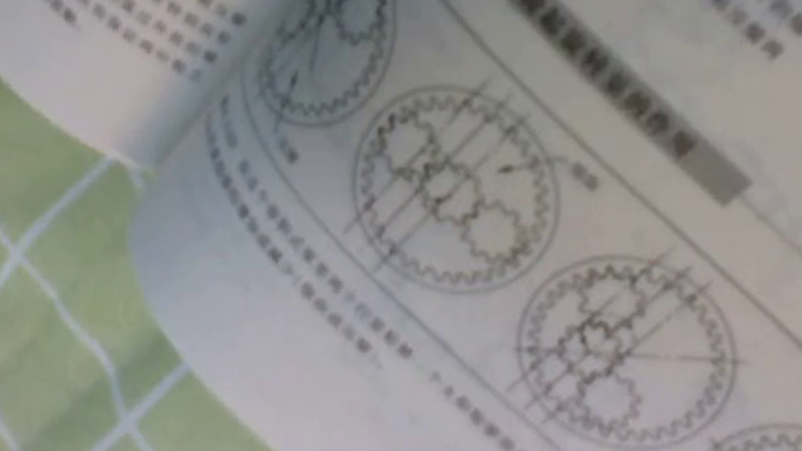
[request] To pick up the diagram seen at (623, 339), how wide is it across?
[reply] 3.6cm.
